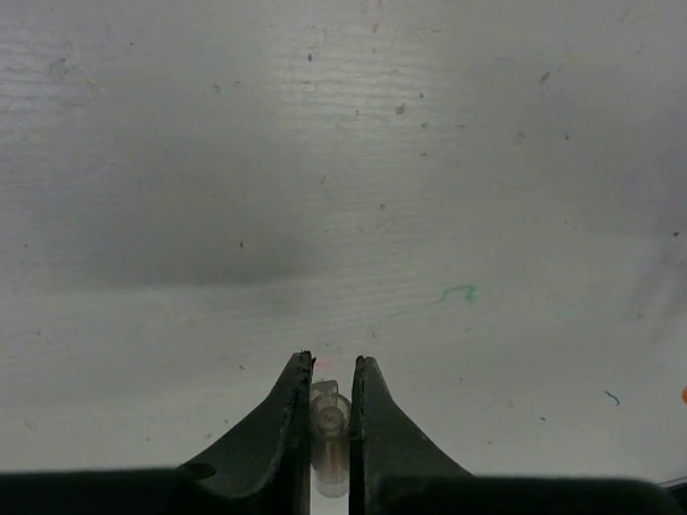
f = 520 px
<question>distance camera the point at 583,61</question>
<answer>Looks like 14.9 centimeters.</answer>
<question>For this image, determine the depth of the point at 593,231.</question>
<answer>Somewhere near 19.3 centimeters.</answer>
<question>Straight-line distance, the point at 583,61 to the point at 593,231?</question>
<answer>I get 7.0 centimeters.</answer>
